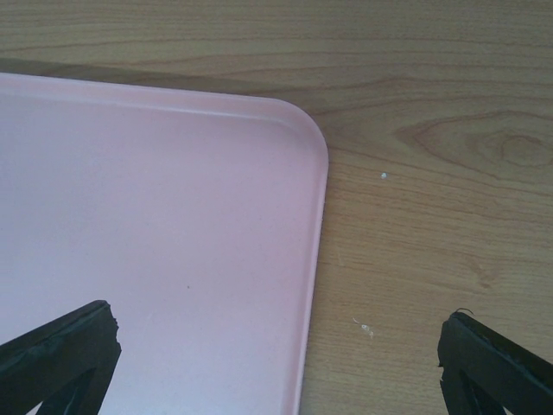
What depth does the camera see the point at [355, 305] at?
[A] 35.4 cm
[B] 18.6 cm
B
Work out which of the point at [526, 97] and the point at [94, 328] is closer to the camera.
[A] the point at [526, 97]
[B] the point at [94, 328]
B
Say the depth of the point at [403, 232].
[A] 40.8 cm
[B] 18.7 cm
B
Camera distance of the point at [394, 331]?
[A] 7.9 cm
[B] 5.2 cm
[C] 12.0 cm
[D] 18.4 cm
D
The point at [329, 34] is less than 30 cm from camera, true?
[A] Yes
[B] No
A
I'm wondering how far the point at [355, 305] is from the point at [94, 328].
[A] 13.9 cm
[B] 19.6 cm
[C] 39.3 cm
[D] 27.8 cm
A
